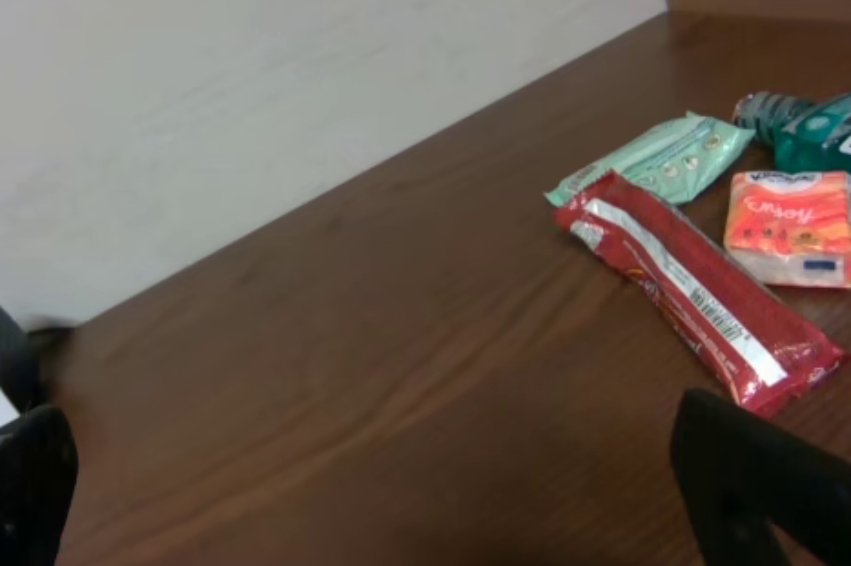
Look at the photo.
From the fingertips, the distance to the orange packet comes to 27.5 cm.
